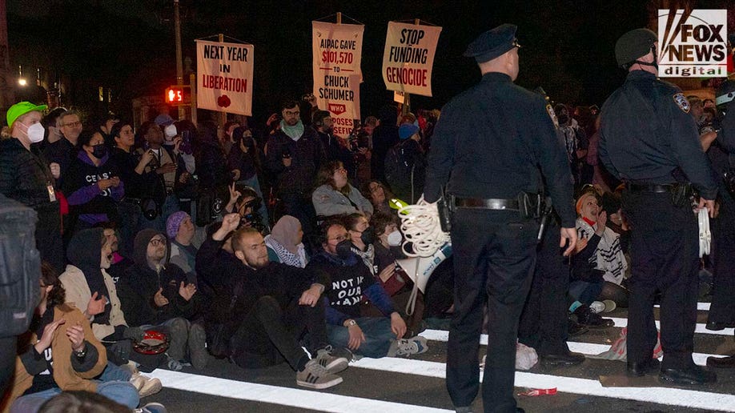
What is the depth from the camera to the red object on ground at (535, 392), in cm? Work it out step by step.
Opposite edges: (517, 392), (557, 391)
Actual span parallel to the image plane ≈ 26.4 cm
Span in pixels = √((557 − 517)² + (392 − 391)²) = 40 px
Focal length ≈ 980 px
Depth = focal length × actual span / span in pixels = 980 × 26.4 / 40 = 646.8 cm
